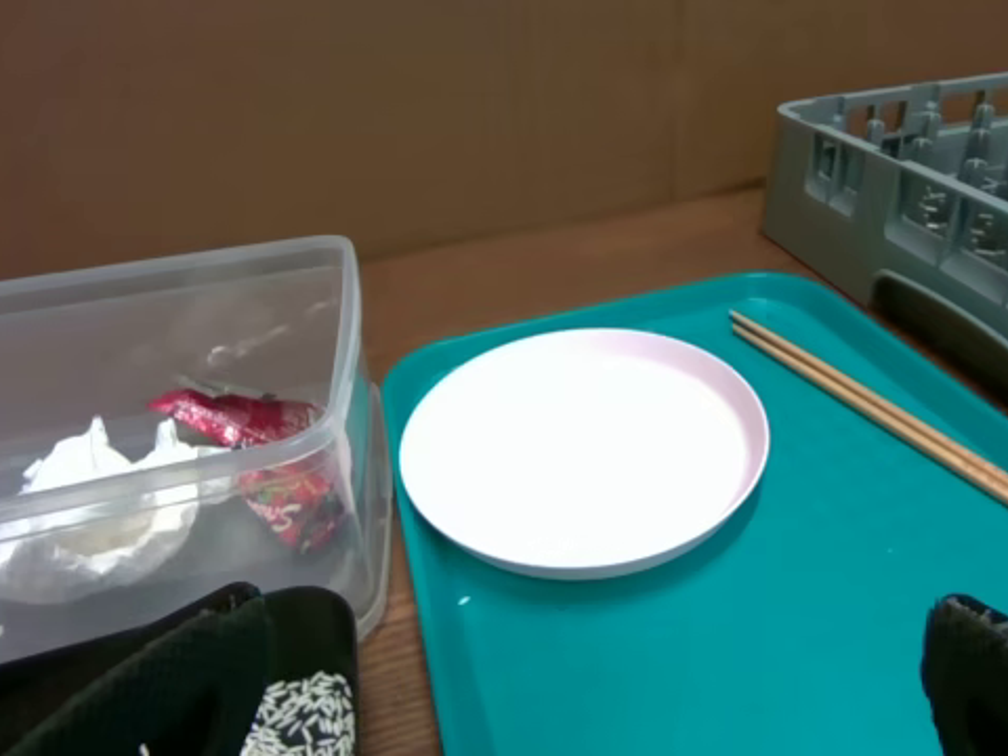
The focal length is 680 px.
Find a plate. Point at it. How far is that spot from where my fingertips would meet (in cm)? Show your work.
Where the fingertips would meet: pixel (593, 621), depth ≈ 9.5 cm
Plate: pixel (582, 454), depth ≈ 36.0 cm
Ahead = object depth - fingertip depth = 36.0 - 9.5 = 26.5 cm
Right of the fingertips ≈ -0.8 cm
Down from the fingertips ≈ 0.5 cm
Total distance = sqrt(ahead^2 + right^2 + down^2) = sqrt(26.5^2 + (-0.8)^2 + 0.5^2) = 26.5 cm
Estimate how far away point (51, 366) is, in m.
0.356
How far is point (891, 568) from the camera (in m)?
0.296
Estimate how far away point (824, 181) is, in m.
0.508
